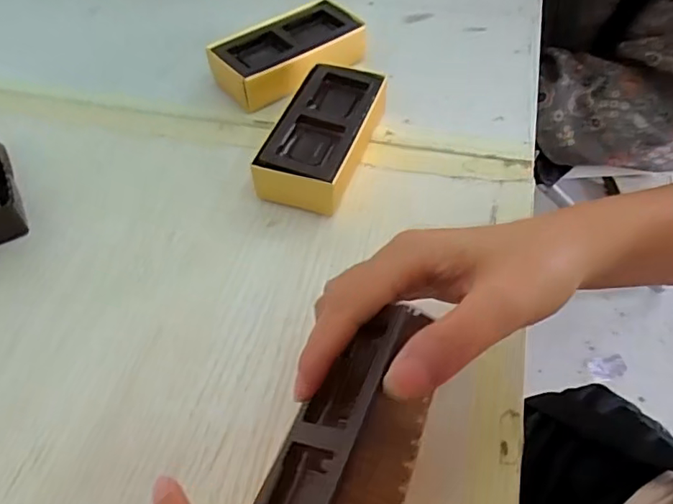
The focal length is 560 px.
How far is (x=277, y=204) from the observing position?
0.37 meters

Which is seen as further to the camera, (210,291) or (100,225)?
(100,225)

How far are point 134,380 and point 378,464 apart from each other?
0.17 m

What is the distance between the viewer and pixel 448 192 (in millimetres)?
373

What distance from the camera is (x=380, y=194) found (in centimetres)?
37.8

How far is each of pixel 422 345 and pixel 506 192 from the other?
0.684ft

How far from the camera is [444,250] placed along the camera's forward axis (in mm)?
214

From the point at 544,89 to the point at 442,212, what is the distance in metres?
0.47

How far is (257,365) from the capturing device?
0.30 m

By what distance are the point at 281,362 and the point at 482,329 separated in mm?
137

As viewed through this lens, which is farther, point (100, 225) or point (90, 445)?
point (100, 225)

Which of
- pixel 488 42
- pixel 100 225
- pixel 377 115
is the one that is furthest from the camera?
pixel 488 42

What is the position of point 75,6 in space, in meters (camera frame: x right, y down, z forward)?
(-0.262, -0.246, 0.571)

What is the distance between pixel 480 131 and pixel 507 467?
24.3 cm

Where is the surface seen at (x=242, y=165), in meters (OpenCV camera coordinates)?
(-0.066, -0.061, 0.396)

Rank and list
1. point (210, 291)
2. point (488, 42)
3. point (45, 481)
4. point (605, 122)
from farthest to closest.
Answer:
point (605, 122)
point (488, 42)
point (210, 291)
point (45, 481)

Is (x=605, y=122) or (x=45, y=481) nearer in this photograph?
(x=45, y=481)

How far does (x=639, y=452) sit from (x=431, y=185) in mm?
249

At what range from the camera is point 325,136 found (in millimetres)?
379

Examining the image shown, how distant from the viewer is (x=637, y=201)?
0.26m

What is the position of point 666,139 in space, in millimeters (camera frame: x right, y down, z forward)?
(429, -146, 723)

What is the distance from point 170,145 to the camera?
421 mm

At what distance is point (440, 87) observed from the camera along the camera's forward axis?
45.3cm
